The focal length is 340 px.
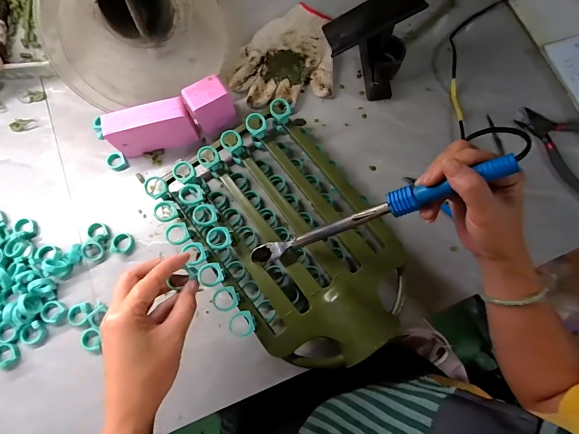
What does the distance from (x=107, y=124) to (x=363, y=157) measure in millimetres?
353

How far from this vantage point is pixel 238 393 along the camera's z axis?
0.426 metres

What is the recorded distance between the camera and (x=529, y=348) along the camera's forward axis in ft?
1.132

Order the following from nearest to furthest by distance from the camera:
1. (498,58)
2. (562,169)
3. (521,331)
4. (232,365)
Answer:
(521,331)
(232,365)
(562,169)
(498,58)

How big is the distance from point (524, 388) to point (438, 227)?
0.688 ft

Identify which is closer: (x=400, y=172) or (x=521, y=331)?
(x=521, y=331)

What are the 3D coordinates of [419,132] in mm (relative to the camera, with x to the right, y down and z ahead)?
(197, -127, 500)

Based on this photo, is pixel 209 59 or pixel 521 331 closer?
pixel 521 331

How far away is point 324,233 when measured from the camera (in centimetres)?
36.4

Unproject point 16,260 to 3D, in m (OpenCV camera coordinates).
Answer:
(-0.355, 0.057, 0.457)

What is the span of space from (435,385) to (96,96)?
519 millimetres

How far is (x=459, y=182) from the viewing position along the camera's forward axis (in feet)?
0.908

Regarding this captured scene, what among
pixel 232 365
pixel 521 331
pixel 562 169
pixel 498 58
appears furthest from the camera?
pixel 498 58

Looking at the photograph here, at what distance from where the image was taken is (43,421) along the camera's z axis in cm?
42.0

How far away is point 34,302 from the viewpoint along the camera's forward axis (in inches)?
17.57

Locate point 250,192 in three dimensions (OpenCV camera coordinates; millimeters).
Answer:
(-55, -35, 481)

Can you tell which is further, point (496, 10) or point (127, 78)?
point (496, 10)

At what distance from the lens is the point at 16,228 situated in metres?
0.478

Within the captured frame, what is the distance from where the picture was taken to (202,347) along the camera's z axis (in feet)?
1.434

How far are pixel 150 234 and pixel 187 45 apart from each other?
0.923ft

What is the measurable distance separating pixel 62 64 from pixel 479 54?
1.993 ft

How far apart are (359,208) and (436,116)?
21.8 centimetres

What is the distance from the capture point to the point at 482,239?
306 mm
